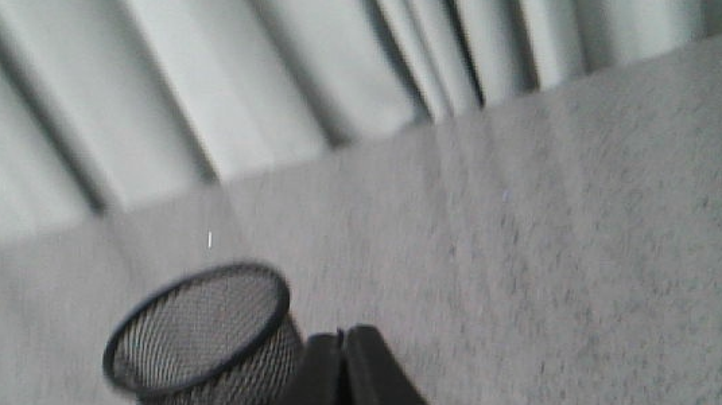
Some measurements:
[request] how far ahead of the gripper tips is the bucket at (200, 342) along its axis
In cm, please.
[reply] roughly 20 centimeters
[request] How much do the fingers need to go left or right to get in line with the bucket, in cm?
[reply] left: 7 centimeters
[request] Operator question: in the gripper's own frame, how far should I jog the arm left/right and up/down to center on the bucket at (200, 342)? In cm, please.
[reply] left: 7 centimeters / down: 12 centimeters
